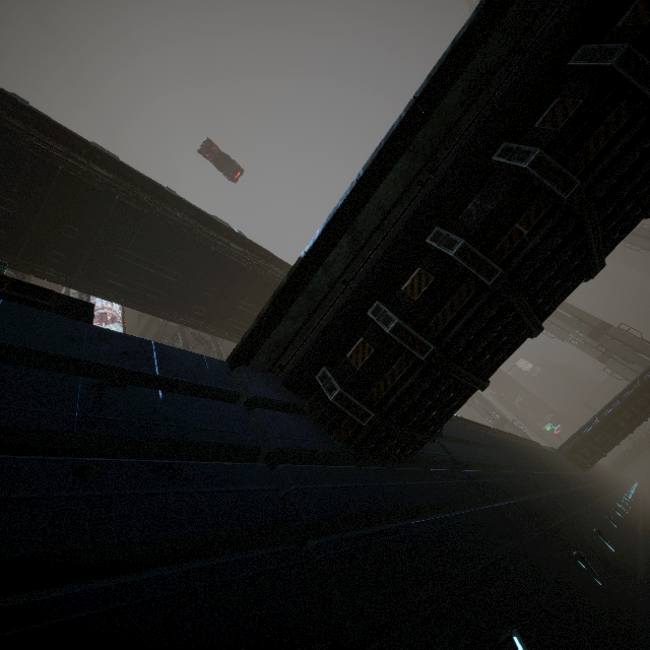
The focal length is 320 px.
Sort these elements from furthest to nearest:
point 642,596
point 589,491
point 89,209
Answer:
point 589,491 → point 89,209 → point 642,596

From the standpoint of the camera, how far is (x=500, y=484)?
8.91 m

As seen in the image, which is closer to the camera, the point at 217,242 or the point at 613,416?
the point at 217,242

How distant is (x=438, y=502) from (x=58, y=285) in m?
41.3

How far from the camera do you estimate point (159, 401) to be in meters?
3.53

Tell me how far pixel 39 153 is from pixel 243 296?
9.49 m

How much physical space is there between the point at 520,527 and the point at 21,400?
9121mm

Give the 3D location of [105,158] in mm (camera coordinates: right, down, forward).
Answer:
(-8425, -6363, 12453)

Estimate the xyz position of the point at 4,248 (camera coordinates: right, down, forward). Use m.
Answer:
(-11.79, -2.82, 11.96)

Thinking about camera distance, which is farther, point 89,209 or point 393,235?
point 89,209

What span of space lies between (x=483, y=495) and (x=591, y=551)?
589 centimetres

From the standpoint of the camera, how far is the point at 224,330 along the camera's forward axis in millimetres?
18531

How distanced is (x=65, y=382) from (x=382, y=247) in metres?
4.22

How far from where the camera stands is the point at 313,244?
481cm

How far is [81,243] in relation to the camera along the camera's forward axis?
42.5 ft

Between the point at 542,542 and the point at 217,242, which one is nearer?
the point at 542,542

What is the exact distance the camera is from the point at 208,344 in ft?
86.3

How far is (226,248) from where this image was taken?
1595 centimetres

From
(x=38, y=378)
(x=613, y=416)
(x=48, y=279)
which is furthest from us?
(x=613, y=416)

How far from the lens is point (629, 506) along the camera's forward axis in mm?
28781

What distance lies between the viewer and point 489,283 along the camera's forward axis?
432cm

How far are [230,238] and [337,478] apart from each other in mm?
14481

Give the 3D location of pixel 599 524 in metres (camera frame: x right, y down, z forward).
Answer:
(11.97, 8.69, 14.16)
